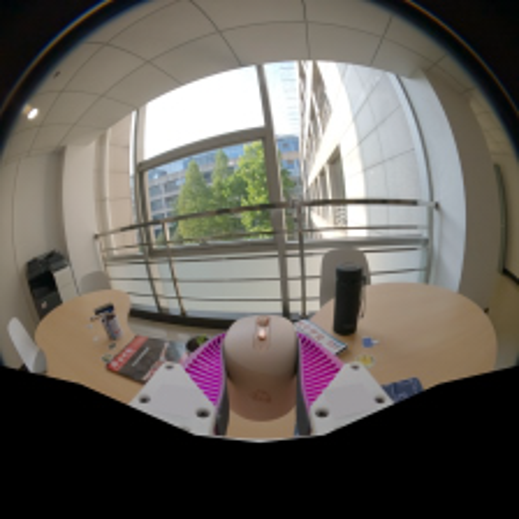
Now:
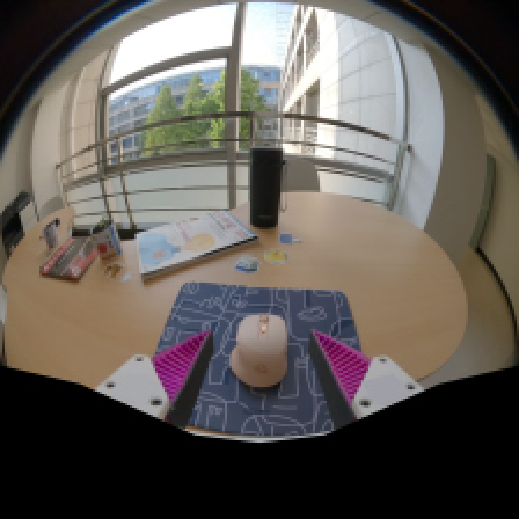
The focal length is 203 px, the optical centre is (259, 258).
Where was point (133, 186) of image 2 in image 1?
[183, 274]
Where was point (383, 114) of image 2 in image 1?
[408, 177]
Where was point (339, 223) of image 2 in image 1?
[402, 315]
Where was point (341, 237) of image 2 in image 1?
[406, 329]
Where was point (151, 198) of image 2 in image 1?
[202, 287]
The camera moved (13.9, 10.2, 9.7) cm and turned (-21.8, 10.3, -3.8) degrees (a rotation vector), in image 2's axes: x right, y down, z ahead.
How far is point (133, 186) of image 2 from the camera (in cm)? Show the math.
In image 1: (183, 274)
Lens distortion: too large to triangulate
Depth by eye ≈ 166.8 cm
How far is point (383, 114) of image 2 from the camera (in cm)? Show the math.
In image 1: (408, 177)
Lens distortion: too large to triangulate
Depth by eye ≈ 131.3 cm
